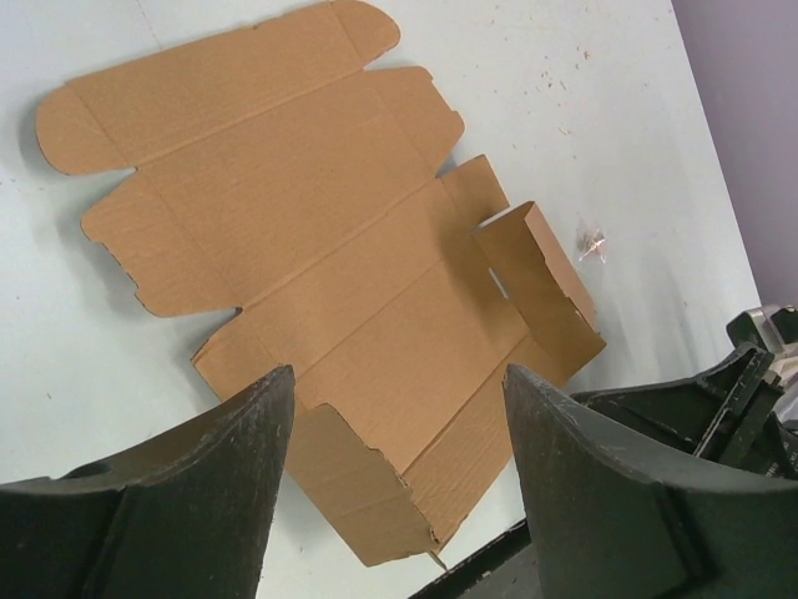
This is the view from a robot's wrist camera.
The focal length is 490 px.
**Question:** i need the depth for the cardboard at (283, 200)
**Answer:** Around 0.286 m

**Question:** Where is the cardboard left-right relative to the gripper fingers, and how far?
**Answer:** Left 0.064 m

